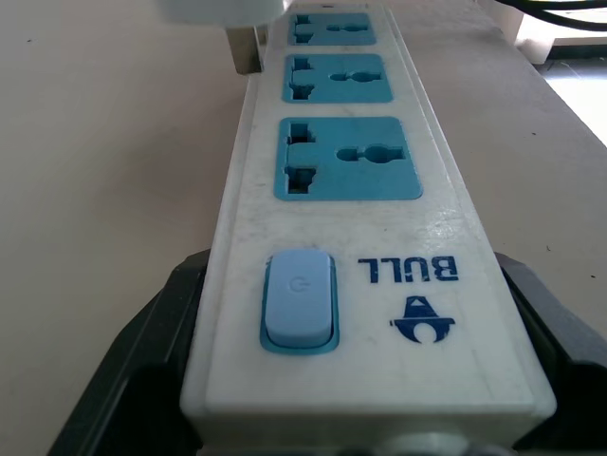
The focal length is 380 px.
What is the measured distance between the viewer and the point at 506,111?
0.173 metres

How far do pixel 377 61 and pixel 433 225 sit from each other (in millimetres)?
76

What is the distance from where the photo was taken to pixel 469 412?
5.5 centimetres

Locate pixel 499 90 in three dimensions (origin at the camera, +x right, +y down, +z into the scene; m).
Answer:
(0.098, -0.069, 0.185)

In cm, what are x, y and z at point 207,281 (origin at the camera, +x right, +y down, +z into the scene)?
(-1.8, 1.0, 7.1)

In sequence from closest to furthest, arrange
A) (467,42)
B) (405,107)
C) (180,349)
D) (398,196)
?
1. (180,349)
2. (398,196)
3. (405,107)
4. (467,42)

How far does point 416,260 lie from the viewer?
0.071 metres

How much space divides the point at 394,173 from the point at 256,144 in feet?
0.117

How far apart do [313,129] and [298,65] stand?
0.145ft

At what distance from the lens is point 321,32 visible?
145 mm

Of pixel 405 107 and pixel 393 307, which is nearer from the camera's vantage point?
pixel 393 307

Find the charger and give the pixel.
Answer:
(223,10)

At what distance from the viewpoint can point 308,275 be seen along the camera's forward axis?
2.57 inches

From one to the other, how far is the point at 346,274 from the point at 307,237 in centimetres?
1.2

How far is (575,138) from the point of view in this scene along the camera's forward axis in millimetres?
158

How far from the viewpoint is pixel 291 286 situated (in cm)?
6.4

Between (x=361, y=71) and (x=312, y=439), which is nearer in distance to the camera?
(x=312, y=439)

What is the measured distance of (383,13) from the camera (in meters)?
0.159
